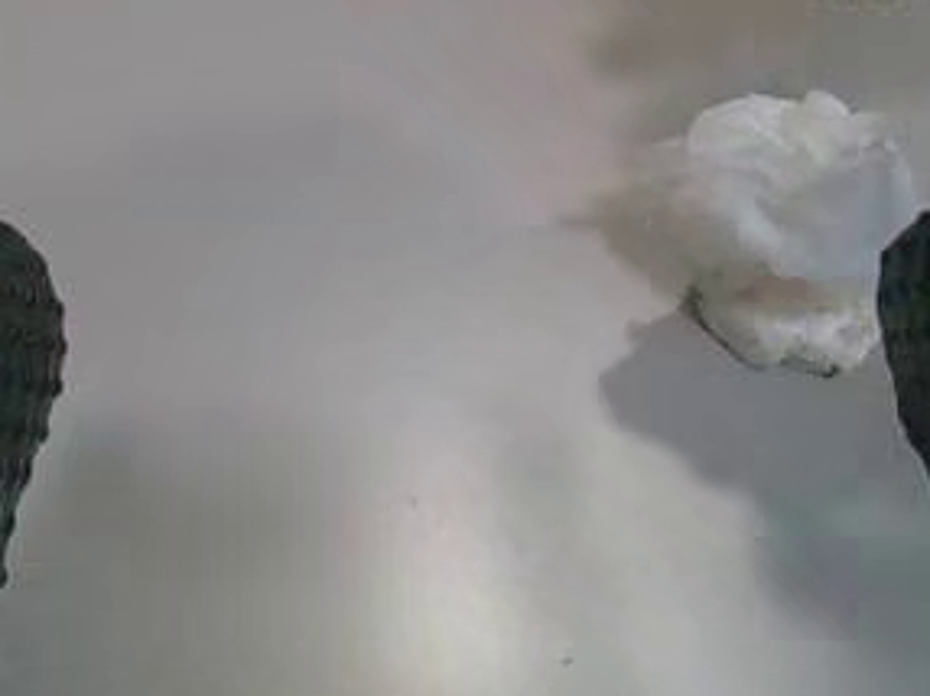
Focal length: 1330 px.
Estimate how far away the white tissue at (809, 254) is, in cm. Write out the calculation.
Actual span ≈ 5.3 cm
Edges: (728, 102), (863, 354)
Span in pixels = √((863 − 728)² + (354 − 102)²) = 286 px
Depth = focal length × actual span / span in pixels = 1330 × 5.3 / 286 = 24.6 cm
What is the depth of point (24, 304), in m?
0.093
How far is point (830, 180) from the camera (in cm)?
23.7
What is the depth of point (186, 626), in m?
0.212
